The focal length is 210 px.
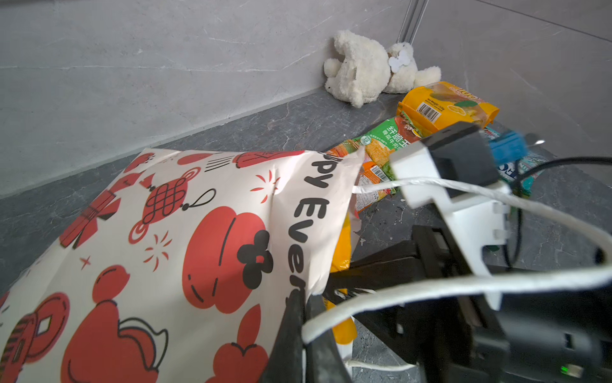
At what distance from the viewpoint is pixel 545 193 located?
1.325ft

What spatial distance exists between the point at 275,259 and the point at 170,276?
0.241 ft

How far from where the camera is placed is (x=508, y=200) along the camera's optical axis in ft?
0.34

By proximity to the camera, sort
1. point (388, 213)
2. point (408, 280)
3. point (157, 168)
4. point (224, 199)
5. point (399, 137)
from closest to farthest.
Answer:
1. point (408, 280)
2. point (224, 199)
3. point (157, 168)
4. point (388, 213)
5. point (399, 137)

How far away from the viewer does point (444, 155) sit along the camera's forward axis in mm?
111

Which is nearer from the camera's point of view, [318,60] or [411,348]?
[411,348]

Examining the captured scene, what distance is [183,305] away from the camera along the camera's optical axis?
0.13 metres

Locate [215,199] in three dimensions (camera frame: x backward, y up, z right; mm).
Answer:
(-154, -12, -65)

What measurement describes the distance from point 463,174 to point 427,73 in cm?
53.3

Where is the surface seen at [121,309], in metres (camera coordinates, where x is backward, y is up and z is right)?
(-0.135, -0.076, -0.117)

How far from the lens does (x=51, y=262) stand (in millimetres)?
168

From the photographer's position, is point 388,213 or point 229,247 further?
point 388,213

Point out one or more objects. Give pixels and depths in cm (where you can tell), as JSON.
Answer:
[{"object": "paper bag", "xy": [158, 244], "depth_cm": 14.9}, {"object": "white cord handle", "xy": [464, 284]}]

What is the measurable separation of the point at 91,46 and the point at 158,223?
322 mm

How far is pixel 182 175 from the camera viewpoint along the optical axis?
0.609 ft

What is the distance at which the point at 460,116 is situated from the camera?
1.372 ft

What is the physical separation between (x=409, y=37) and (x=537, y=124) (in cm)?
40.6

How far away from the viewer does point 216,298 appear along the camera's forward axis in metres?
0.12
